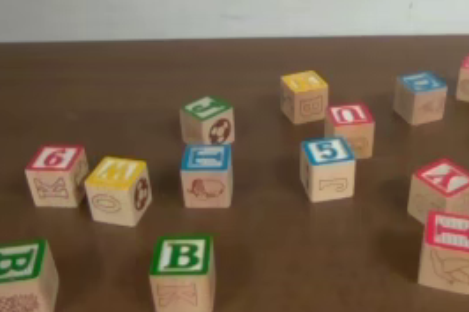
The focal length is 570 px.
If pixel rows were numbered from the bottom of the photo upward, which of the green block at (184, 251) or the pale block at (119, 184) would sit on a lower-numbered row? the green block
Using screen coordinates where y increases downward, is the dy needed to move a cursor from the green block at (184, 251) to the pale block at (119, 184) negative or positive? negative
If a spotlight crossed the photo starting at the right edge, would it light the pale block at (119, 184) before or after lighting the centre? after
To approach the pale block at (119, 184), should a gripper at the image's centre head right or left in the picture? left
